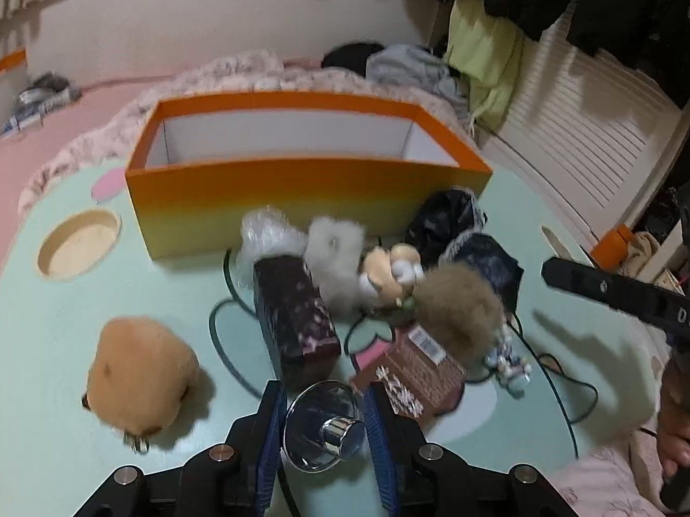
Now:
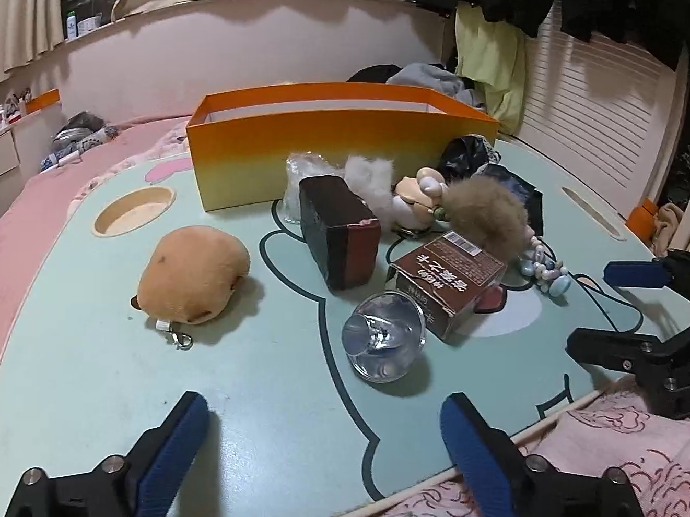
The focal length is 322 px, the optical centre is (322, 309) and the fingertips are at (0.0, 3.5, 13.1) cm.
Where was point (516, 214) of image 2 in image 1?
[491, 324]
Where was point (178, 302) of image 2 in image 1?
[129, 421]
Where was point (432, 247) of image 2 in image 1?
[395, 354]
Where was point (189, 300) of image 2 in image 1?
[139, 421]
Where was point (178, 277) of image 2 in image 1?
[126, 397]
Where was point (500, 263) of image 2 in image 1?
[462, 372]
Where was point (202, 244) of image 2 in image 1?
[148, 359]
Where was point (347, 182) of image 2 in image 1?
[308, 263]
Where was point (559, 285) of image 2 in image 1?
[520, 383]
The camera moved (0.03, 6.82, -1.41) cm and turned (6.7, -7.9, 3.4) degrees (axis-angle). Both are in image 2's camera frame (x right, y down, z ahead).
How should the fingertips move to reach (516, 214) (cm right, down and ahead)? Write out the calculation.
Same point in image 1: (491, 324)
Lens distortion: too large to triangulate
Depth by eye ≈ 14.4 cm
Right of the camera ≈ 10.4 cm
Down from the camera ≈ -5.1 cm
From the fingertips = (right, down, depth) − fingertips = (10.4, -5.1, 14.4) − (0.0, 3.5, 13.1) = (10.4, -8.6, 1.3) cm
Would closing now pinch that exact spot? no
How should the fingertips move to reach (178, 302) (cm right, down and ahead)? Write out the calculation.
Same point in image 1: (129, 421)
Lens distortion: too large to triangulate
Depth by eye ≈ 13.1 cm
Right of the camera ≈ -6.3 cm
Down from the camera ≈ -0.3 cm
From the fingertips = (right, down, depth) − fingertips = (-6.3, -0.3, 13.1) − (0.0, 3.5, 13.1) = (-6.3, -3.8, 0.0) cm
Would closing now pinch that exact spot? no
